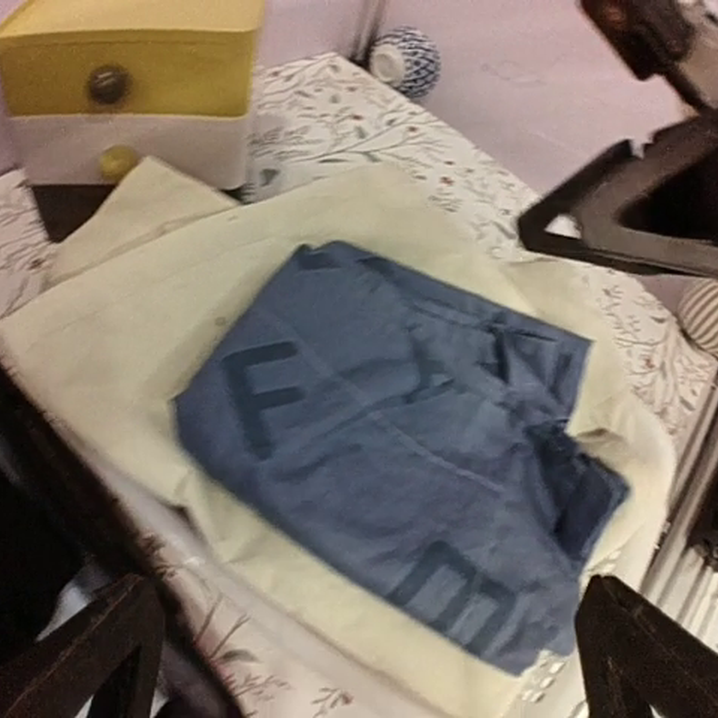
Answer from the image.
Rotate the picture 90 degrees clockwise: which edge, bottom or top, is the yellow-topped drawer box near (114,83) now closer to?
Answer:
top
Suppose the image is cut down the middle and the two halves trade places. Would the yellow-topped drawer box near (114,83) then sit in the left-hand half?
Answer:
no
